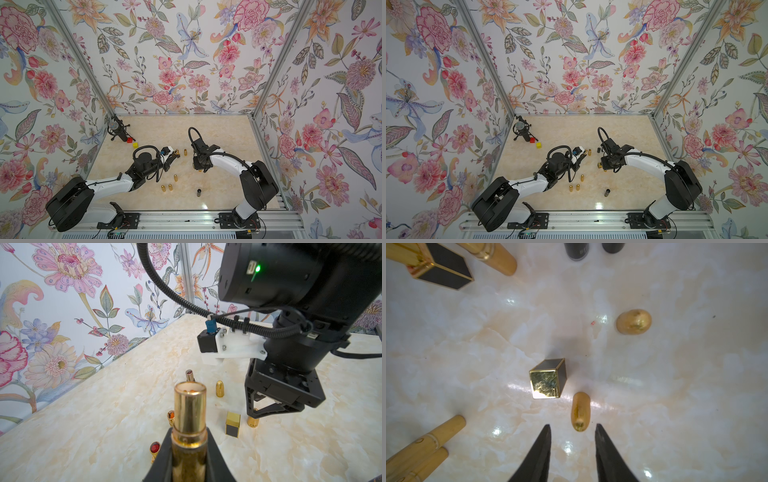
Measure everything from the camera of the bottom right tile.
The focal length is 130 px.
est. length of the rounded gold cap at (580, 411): 38 mm
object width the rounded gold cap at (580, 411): 17 mm
